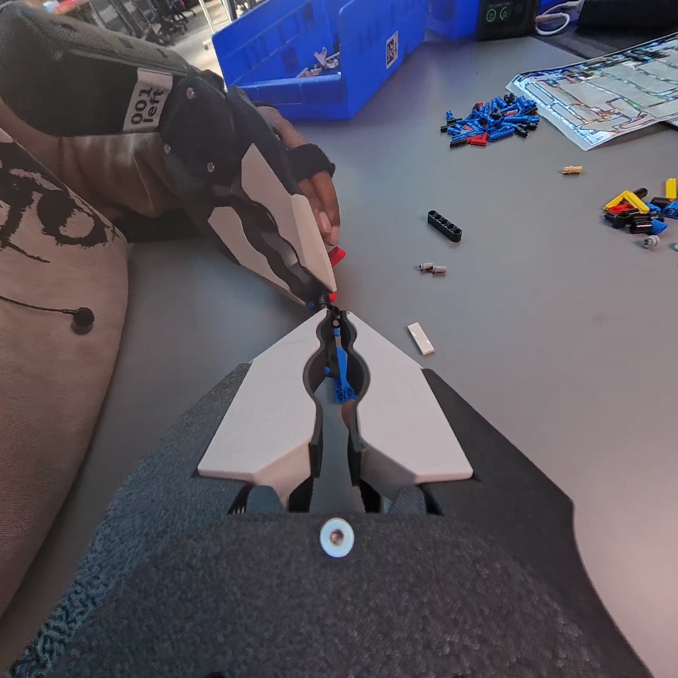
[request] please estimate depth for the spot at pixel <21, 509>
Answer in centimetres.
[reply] 16.5 centimetres
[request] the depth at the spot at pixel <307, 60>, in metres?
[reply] 0.519 metres
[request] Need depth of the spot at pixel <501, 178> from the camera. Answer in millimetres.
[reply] 259 millimetres
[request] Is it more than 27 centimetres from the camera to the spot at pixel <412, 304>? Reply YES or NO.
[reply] NO
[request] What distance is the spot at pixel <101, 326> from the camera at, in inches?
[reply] 9.6 inches
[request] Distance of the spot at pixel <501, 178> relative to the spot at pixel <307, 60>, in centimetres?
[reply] 49.1 centimetres
